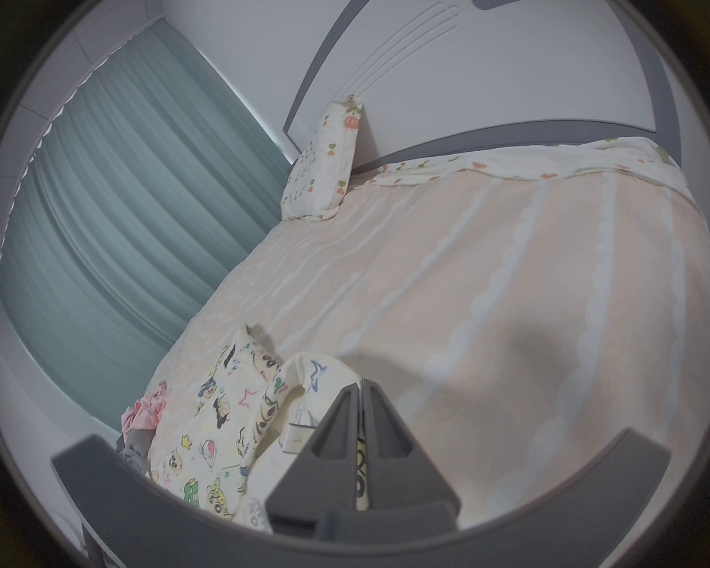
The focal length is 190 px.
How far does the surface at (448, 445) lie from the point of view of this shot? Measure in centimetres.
It's roughly 7.9 cm from the lens.
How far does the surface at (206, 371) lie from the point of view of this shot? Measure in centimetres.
It's roughly 32.0 cm from the lens.
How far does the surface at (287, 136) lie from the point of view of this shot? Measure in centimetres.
It's roughly 97.1 cm from the lens.
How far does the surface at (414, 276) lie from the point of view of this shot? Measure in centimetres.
It's roughly 17.9 cm from the lens.
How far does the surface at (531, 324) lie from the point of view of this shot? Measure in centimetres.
It's roughly 9.3 cm from the lens.
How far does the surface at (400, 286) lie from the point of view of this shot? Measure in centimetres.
It's roughly 18.2 cm from the lens.
